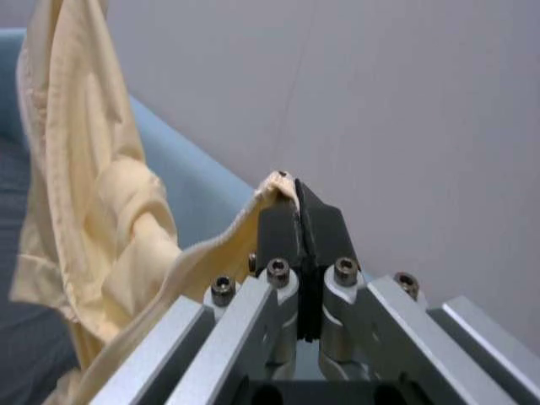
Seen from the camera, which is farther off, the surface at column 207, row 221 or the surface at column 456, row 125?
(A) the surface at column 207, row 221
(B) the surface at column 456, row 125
A
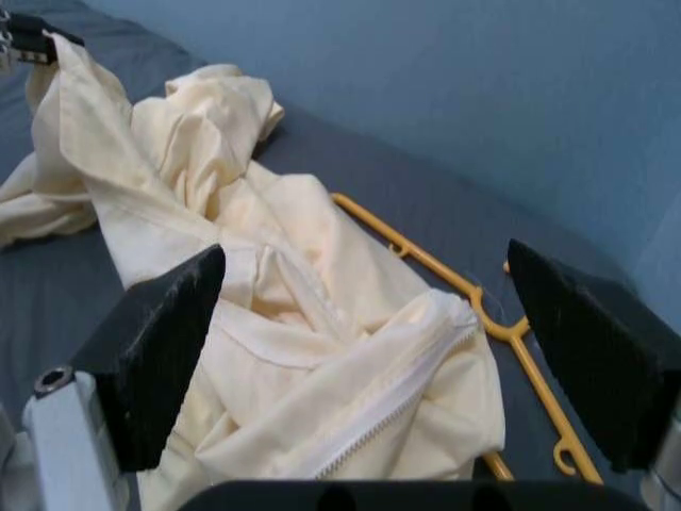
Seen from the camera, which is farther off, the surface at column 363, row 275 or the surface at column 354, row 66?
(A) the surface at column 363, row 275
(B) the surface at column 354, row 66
B
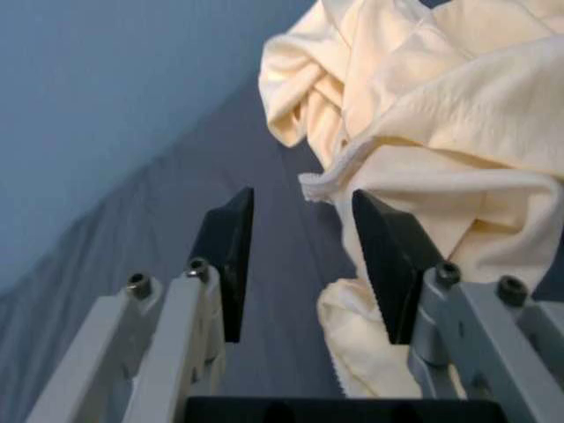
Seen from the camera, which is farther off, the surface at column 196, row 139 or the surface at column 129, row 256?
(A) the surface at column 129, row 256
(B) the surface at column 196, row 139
B
